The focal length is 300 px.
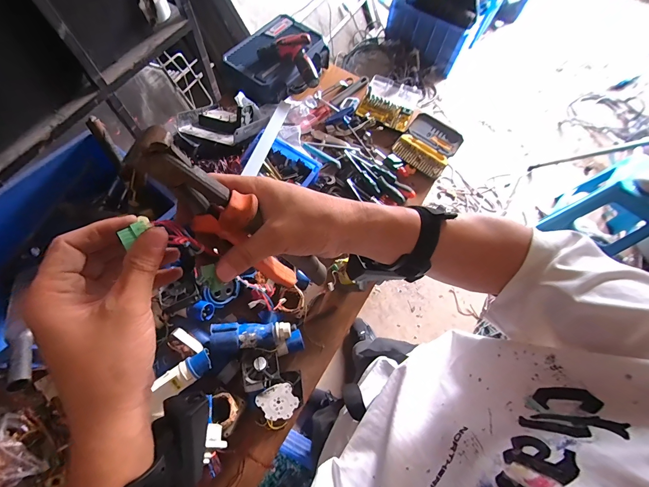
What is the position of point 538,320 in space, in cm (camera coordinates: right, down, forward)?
(21.4, 7.7, 30.1)

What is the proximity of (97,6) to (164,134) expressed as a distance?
3.130ft

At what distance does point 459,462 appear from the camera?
273 mm

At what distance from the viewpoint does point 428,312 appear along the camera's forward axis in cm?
153.4

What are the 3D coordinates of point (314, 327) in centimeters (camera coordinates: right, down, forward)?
(-2.8, 22.7, 82.0)

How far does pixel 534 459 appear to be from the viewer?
0.716ft

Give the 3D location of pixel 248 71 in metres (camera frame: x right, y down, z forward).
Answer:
(-0.258, -0.583, 1.023)

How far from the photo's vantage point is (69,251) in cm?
19.7

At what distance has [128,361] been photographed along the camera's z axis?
17.9 centimetres

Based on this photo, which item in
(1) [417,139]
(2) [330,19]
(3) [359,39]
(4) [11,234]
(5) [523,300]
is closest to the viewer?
(5) [523,300]

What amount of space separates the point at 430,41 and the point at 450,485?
2695mm

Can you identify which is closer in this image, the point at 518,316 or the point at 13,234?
the point at 518,316

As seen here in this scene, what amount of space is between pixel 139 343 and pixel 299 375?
62.7 cm

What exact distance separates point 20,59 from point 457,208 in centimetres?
198.8

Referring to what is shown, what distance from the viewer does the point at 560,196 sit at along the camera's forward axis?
85.26 inches

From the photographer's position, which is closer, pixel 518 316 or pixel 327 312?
pixel 518 316

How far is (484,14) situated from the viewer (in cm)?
219.8

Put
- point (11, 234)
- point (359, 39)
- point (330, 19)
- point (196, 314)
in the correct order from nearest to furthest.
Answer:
point (196, 314) → point (11, 234) → point (330, 19) → point (359, 39)

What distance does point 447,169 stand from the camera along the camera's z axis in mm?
1984

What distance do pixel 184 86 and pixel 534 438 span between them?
1.637 meters

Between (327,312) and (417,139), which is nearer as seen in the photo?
(327,312)

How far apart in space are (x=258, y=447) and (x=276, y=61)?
1.123m

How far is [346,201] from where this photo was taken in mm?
251
